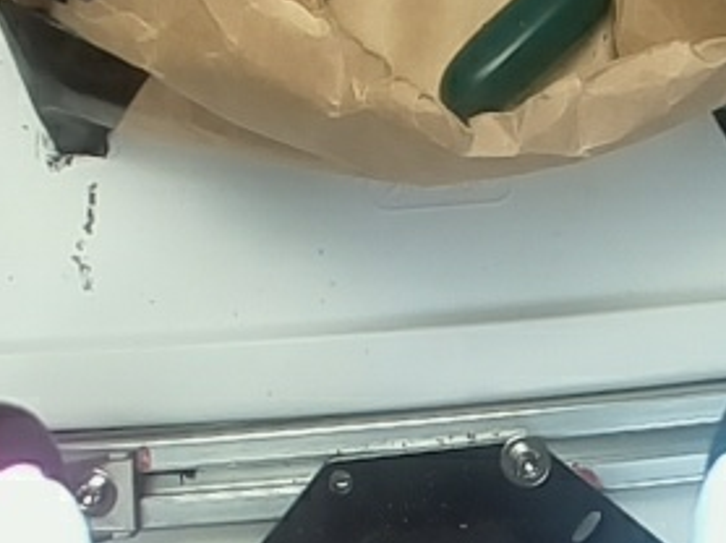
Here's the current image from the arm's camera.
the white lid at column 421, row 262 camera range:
11.7 inches
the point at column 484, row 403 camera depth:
11.9 inches
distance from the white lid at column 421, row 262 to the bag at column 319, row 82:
5.4 inches
